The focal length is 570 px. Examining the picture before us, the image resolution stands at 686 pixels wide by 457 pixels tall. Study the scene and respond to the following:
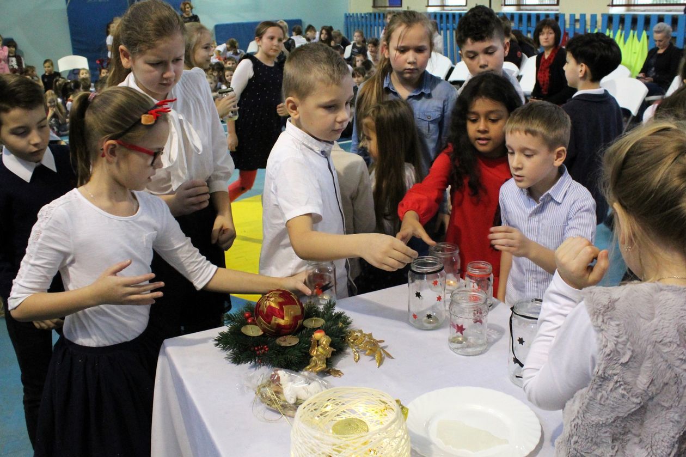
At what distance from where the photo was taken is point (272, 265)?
194 cm

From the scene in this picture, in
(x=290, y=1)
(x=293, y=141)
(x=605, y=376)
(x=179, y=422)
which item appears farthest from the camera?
(x=290, y=1)

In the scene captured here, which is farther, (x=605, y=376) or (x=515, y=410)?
(x=515, y=410)

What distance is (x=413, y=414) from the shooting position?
116 cm

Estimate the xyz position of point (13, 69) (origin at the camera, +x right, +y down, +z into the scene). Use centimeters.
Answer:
(-585, -281, 1020)

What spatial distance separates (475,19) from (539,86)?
3.29m

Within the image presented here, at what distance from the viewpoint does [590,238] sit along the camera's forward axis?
5.76ft

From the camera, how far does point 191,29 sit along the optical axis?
3.69 metres

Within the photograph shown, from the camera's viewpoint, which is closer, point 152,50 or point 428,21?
point 152,50

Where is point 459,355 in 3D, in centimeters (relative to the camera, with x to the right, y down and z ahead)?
(29, 32, 142)

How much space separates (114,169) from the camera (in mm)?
1549

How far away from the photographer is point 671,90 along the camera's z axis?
5414 mm

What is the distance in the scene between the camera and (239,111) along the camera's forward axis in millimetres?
4801

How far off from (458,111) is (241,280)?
103cm

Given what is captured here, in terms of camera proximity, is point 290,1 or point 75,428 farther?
point 290,1

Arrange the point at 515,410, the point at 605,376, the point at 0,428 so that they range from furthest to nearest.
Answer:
1. the point at 0,428
2. the point at 515,410
3. the point at 605,376

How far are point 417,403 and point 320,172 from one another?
86cm

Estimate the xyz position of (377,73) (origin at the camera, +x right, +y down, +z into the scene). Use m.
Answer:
(0.17, -0.77, 2.85)

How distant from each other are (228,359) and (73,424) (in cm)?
52

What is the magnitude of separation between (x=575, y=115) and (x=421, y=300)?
191 centimetres

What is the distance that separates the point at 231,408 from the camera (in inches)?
48.8

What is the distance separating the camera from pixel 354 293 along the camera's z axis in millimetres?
2133

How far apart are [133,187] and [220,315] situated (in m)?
0.87
